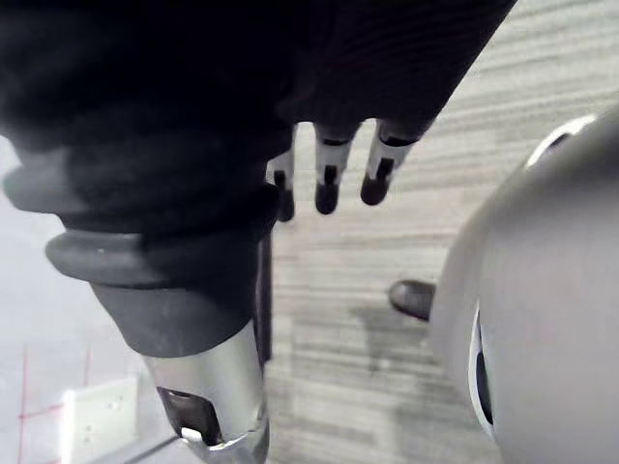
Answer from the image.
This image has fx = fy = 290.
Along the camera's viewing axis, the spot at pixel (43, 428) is 293 mm out.
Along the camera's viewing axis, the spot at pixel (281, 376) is 675 mm out.
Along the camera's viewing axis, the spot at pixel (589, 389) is 98 mm out.
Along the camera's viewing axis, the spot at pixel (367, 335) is 604 mm out.
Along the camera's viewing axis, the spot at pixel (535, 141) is 521 mm out.
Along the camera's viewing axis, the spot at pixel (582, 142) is 110 mm out.
